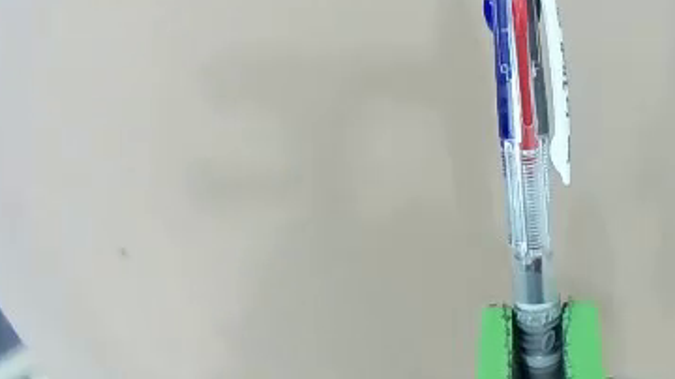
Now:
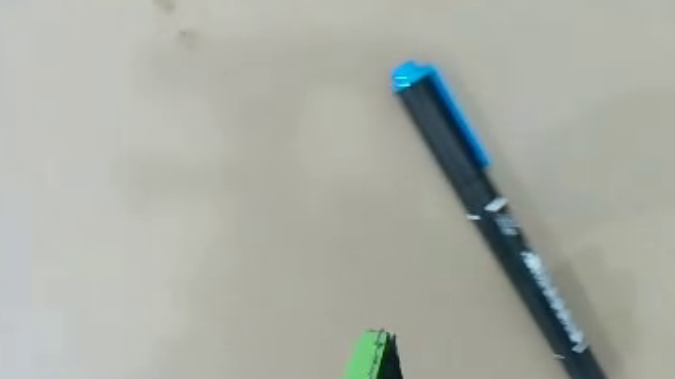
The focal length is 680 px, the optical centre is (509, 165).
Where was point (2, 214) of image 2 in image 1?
out of view
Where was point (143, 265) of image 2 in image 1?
out of view
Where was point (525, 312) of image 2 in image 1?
out of view
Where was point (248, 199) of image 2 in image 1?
out of view
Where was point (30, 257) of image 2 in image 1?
out of view
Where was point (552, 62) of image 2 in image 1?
out of view
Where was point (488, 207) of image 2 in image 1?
out of view
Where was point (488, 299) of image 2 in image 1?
out of view
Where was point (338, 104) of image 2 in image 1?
out of view
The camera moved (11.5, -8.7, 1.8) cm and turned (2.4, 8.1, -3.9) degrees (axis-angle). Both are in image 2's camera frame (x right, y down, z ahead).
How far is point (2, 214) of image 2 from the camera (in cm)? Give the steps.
In image 1: out of view, so can't triangulate
Estimated depth ≈ 17.7 cm
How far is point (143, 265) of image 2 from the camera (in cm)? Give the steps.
In image 1: out of view, so can't triangulate
Estimated depth ≈ 18.6 cm
